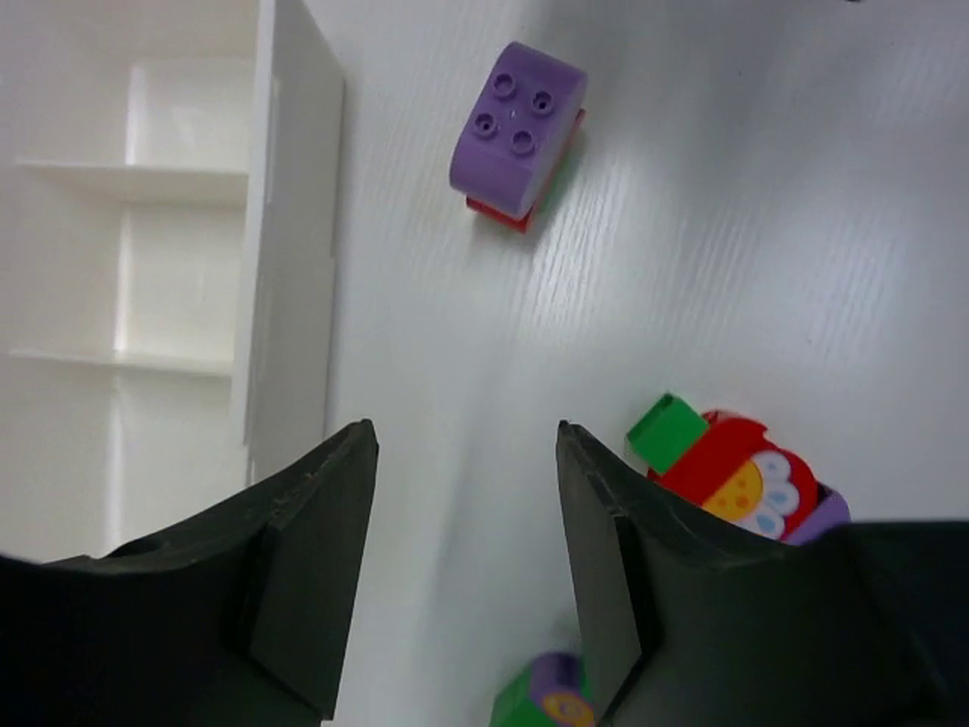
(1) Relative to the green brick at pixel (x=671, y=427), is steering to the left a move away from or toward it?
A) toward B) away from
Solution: B)
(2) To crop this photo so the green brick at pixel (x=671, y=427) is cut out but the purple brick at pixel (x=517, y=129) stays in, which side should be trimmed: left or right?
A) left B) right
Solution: B)
